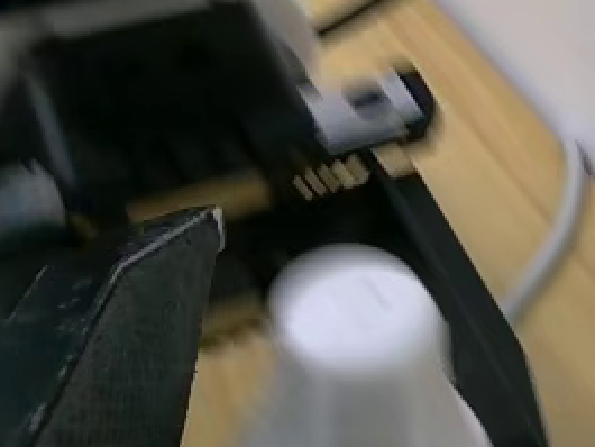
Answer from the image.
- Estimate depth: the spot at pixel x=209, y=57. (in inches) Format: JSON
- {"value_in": 5.3}
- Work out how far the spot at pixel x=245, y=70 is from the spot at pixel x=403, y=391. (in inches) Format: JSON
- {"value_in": 2.7}
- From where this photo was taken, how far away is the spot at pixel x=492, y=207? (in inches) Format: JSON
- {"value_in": 15.4}
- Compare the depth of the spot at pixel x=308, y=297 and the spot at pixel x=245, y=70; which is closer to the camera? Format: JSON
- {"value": "spot at pixel x=308, y=297"}
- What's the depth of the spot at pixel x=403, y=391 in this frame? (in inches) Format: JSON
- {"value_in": 3.1}
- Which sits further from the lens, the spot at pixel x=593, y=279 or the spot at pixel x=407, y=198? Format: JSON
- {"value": "spot at pixel x=593, y=279"}
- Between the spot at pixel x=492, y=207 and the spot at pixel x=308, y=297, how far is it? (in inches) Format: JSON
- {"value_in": 12.7}
